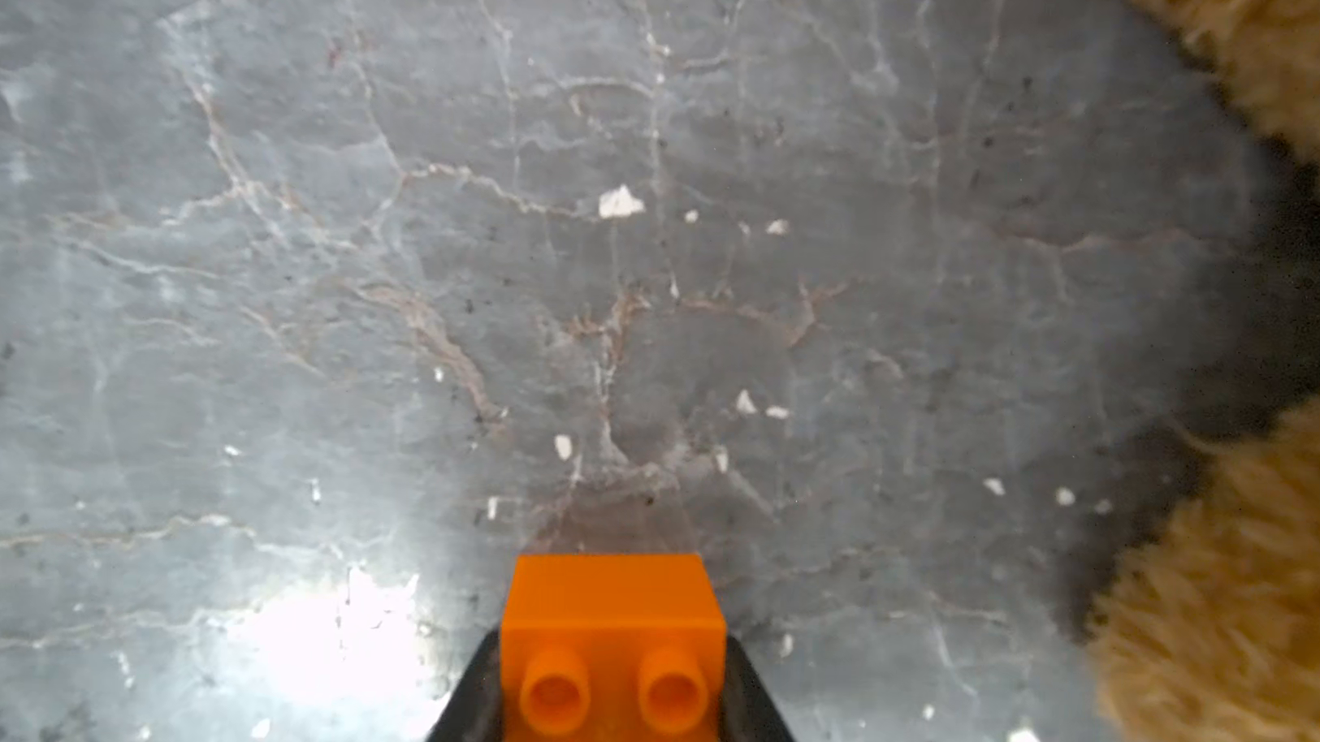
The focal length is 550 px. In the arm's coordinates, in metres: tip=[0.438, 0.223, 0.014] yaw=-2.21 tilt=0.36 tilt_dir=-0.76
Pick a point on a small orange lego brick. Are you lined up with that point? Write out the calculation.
Small orange lego brick: pixel (612, 669)
Spot straight below the gripper: (620, 660)
Gap right in the picture ~ -0.002 m
Gap up in the picture ~ 0.012 m
Picture right, in the arm's axes = (cos(yaw), sin(yaw)) = (cos(-2.21), sin(-2.21)) = (-0.597, -0.803)
Picture up, in the arm's axes = (-sin(yaw), cos(yaw)) = (0.803, -0.597)
Move = gap right * picture right + gap up * picture up = -0.002 * (-0.597, -0.803) + 0.012 * (0.803, -0.597) = (0.011, -0.006) m
New position = tip + move = (0.438, 0.223) + (0.011, -0.006) = (0.449, 0.217) m
Distance to move = sqrt(0.011**2 + (-0.006)**2) = 0.013 m
Lined up (within 0.02 m)? 0.013 < 0.02, so yes
